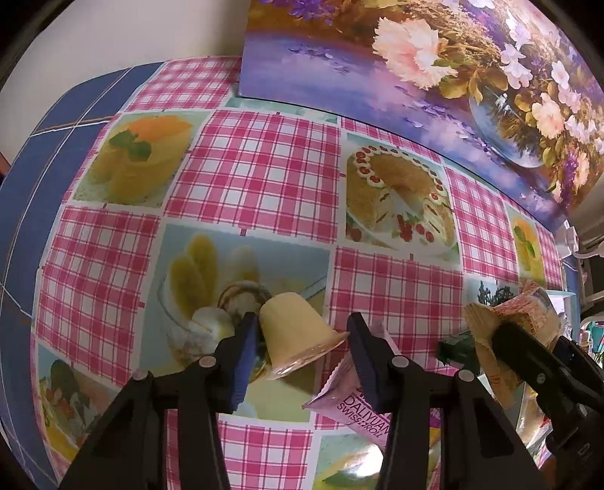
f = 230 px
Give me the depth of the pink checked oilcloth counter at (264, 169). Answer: about 16.5 cm
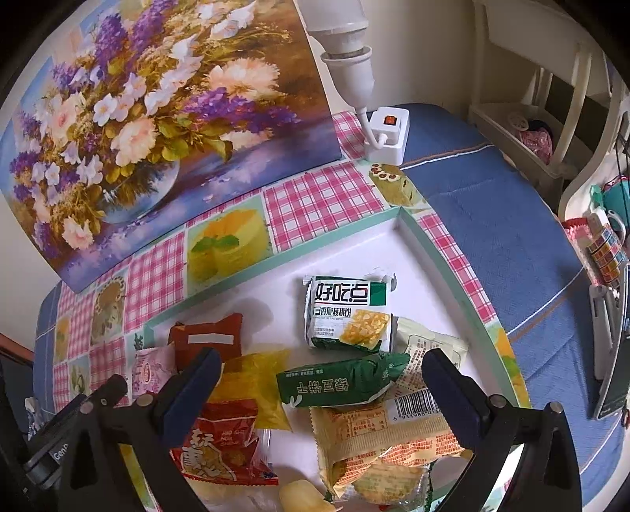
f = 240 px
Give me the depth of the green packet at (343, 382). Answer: about 12.8 cm
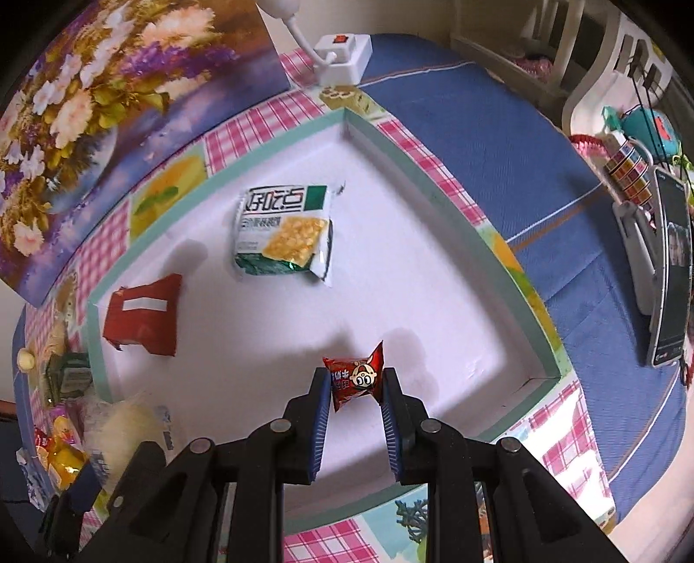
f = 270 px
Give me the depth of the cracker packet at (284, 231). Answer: about 14.1 cm
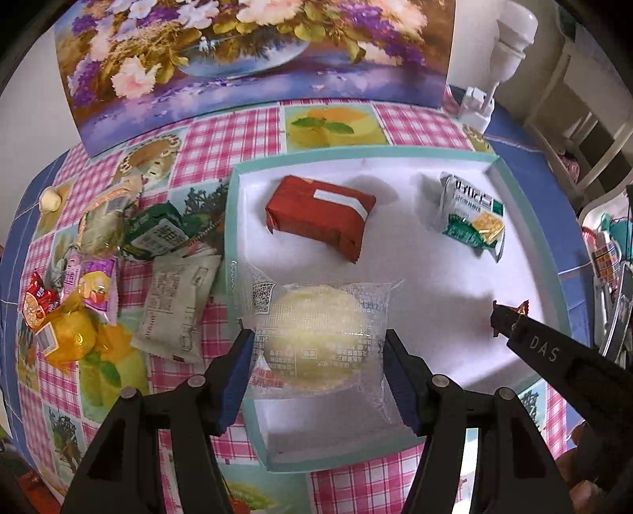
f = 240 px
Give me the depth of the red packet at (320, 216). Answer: about 16.8 cm
